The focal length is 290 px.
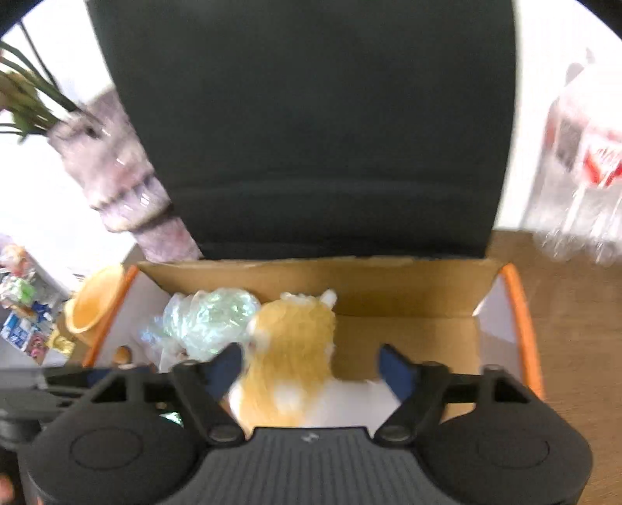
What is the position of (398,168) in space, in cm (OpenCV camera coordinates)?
(4.9, -6.4, 15.3)

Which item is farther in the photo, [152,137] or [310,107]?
[152,137]

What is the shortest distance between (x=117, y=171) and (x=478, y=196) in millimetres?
301

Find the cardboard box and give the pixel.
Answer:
(389, 280)

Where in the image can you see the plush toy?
(296, 334)

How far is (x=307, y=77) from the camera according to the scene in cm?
12.2

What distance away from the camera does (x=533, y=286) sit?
0.717ft

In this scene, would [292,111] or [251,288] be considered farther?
[251,288]

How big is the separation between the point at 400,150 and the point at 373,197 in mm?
39

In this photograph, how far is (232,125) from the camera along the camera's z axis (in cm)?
15.8

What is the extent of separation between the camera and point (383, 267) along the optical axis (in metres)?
0.192

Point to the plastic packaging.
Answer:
(583, 163)

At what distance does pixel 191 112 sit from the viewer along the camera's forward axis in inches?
6.11

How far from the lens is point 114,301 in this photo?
0.742 feet

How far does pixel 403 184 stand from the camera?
0.160m

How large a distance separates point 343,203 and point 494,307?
135 mm

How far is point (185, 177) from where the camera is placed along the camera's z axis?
206mm

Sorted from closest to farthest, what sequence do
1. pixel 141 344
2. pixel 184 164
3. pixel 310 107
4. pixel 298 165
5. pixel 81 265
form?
pixel 310 107
pixel 298 165
pixel 184 164
pixel 141 344
pixel 81 265

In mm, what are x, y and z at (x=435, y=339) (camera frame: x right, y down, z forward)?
(98, 47, 212)

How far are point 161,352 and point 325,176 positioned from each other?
19.2 cm
